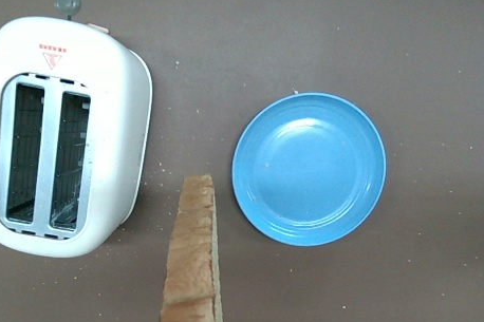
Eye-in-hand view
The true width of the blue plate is 20.0 cm.
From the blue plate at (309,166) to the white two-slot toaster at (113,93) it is 28.0 cm.
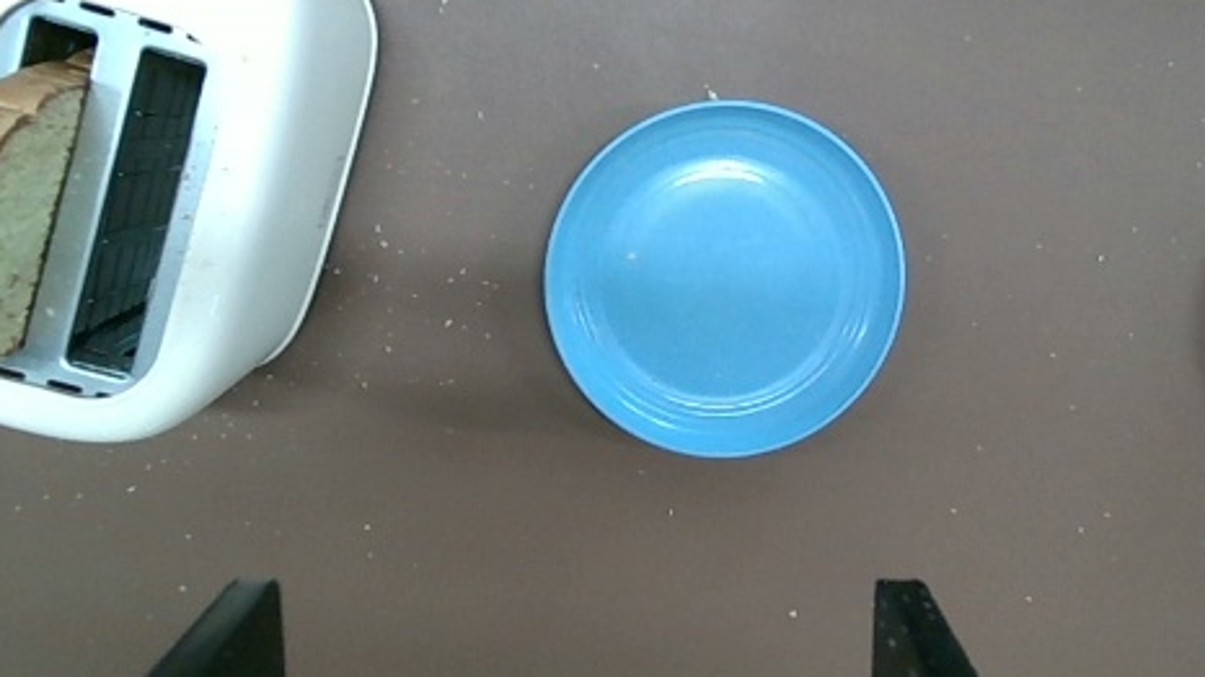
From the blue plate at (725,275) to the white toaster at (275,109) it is 26.8 cm.
